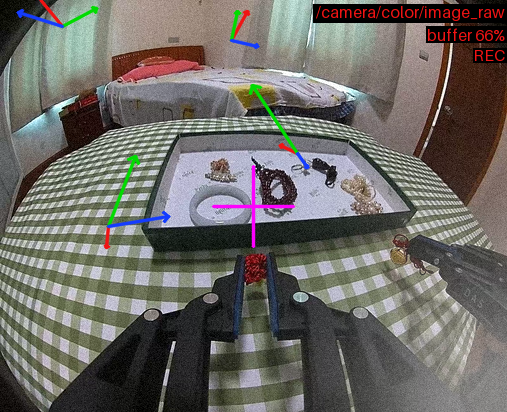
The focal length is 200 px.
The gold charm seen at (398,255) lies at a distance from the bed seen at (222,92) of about 0.630 metres.
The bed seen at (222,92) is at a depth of 0.537 metres.
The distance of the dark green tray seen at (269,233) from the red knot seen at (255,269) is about 0.056 metres.
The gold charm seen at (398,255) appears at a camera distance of 0.157 metres.
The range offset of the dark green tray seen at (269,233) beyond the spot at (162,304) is 0.038 metres.
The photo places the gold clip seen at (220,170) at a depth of 0.267 metres.
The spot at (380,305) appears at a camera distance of 0.146 metres.
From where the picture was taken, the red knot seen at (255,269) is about 0.122 metres away.
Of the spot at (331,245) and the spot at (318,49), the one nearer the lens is the spot at (331,245).
